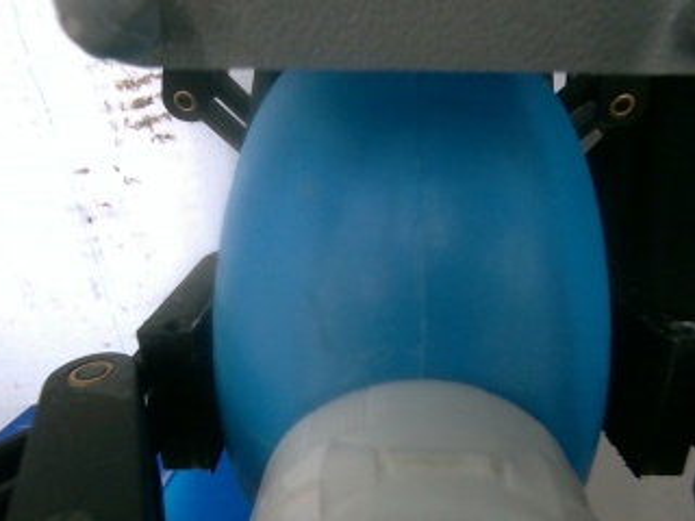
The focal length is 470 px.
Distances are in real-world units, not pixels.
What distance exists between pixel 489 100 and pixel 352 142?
2.0 cm

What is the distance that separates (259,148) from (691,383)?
0.242ft

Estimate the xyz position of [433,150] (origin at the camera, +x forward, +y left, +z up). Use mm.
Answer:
(65, -12, 15)

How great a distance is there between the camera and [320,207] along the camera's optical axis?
6.7 cm

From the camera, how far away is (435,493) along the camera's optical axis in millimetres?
43

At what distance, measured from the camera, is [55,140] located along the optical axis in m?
0.29

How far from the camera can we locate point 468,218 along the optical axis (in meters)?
0.06

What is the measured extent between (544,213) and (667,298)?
437 millimetres

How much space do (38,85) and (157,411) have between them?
0.933 ft

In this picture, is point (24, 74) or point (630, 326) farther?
point (24, 74)

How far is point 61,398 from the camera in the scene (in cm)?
6.3

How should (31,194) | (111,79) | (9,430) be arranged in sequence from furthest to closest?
(9,430) > (31,194) > (111,79)

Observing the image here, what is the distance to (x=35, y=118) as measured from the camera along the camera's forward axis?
285 mm

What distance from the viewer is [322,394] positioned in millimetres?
64

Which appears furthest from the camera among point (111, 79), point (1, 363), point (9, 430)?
point (1, 363)

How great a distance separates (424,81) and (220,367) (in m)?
0.05

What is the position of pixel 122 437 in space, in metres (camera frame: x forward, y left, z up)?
(0.056, 0.027, -0.021)

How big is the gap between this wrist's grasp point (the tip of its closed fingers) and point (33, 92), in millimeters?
281

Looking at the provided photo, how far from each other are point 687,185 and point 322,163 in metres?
0.42

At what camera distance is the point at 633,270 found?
1.353 feet

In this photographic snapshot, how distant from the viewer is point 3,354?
1.159ft

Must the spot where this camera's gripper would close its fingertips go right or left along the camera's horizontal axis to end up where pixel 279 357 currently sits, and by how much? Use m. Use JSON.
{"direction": "left", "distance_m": 0.022}

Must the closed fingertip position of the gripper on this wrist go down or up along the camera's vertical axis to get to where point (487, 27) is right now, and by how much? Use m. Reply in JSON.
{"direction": "up", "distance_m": 0.028}

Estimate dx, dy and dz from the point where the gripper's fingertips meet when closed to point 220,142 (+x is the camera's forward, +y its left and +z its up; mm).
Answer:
(166, 87, 77)

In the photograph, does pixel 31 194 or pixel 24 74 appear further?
pixel 31 194

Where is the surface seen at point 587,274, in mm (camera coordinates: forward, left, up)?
(63, -33, -2)

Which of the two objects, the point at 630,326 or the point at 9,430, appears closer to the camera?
the point at 630,326
